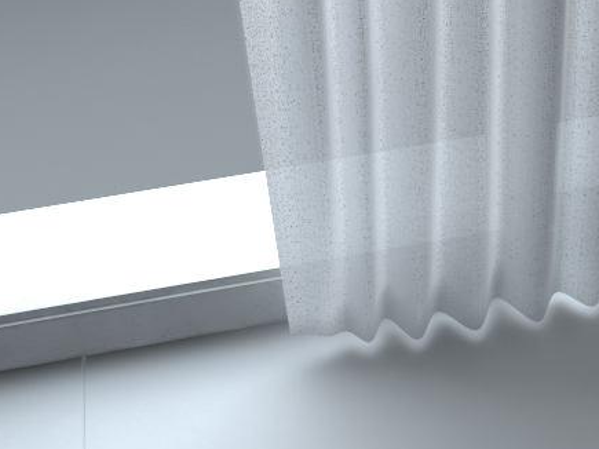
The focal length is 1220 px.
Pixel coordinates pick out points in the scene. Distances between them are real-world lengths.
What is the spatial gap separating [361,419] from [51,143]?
57 cm

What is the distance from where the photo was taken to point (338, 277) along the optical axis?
1.73 metres

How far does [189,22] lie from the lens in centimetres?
157

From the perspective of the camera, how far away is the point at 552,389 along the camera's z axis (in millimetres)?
1712

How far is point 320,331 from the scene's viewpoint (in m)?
1.78

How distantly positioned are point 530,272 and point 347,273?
10.4 inches

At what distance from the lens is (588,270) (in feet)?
5.78

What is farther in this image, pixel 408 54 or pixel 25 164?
pixel 25 164

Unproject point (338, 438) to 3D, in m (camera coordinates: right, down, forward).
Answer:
(0.05, 0.29, 1.69)

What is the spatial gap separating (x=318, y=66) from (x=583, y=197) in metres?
0.48

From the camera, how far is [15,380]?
1.83 metres

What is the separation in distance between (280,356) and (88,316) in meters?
0.28

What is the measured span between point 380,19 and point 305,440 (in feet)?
1.94

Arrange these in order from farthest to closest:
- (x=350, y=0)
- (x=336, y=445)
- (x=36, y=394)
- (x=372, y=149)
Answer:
(x=36, y=394) > (x=336, y=445) > (x=372, y=149) > (x=350, y=0)

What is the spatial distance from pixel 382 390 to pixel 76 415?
44cm

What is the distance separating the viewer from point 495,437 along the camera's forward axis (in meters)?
1.66

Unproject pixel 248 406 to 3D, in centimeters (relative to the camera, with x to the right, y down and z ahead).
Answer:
(-7, 26, 175)

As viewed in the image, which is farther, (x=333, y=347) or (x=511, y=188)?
(x=333, y=347)

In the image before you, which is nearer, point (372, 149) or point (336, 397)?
point (372, 149)

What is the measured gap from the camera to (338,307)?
5.80 feet

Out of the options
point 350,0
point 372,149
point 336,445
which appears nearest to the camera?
point 350,0

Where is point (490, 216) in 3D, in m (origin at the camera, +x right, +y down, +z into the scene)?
(0.27, -0.01, 1.69)

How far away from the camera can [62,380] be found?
1.82 meters
